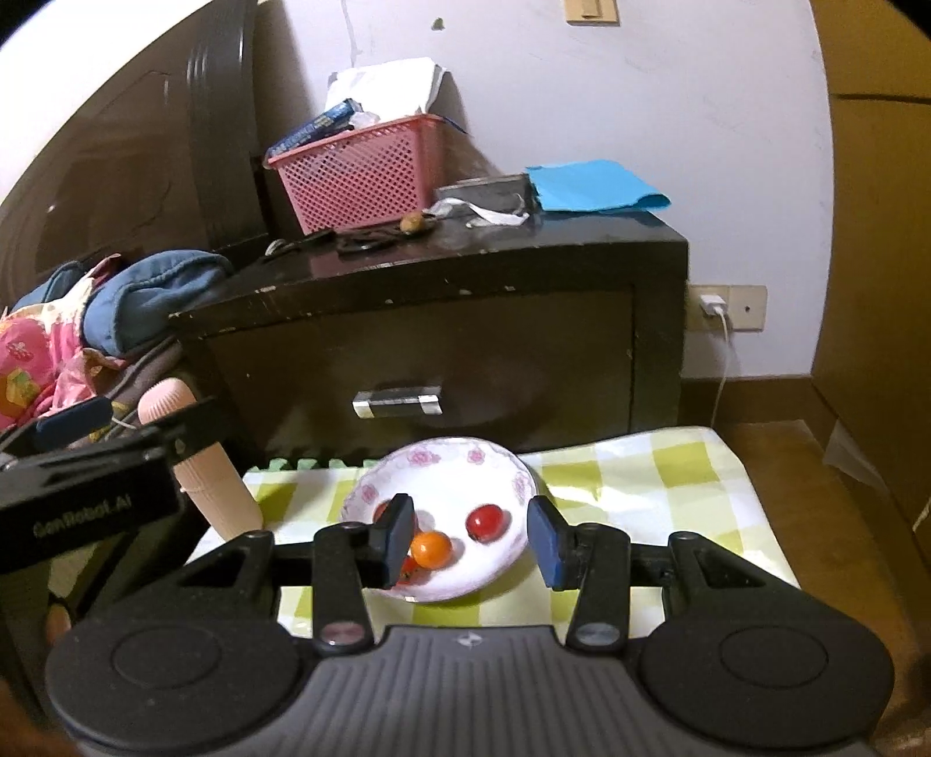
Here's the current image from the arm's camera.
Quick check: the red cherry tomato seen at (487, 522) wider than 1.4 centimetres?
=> Yes.
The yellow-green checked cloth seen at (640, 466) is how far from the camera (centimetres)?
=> Looks like 40 centimetres.
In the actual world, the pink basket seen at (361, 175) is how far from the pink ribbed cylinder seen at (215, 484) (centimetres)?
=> Close to 45 centimetres.
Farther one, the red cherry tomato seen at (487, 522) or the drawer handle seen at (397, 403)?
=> The drawer handle is further away.
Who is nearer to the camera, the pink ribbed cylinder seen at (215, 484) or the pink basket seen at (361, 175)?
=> Looks like the pink ribbed cylinder.
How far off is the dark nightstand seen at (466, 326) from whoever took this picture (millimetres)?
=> The depth is 387 millimetres.
